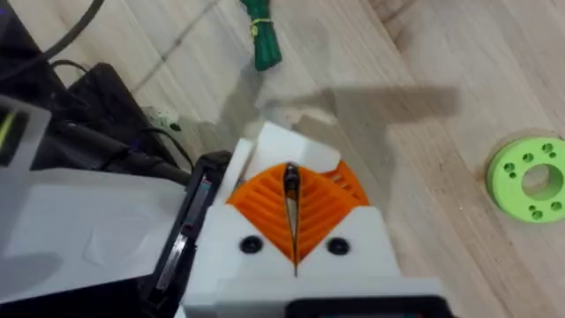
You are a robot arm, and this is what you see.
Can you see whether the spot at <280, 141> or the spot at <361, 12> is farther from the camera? the spot at <361, 12>
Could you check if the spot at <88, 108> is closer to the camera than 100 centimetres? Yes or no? yes
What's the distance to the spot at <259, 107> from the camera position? around 37.5 centimetres
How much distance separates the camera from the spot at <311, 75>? around 36.0 centimetres
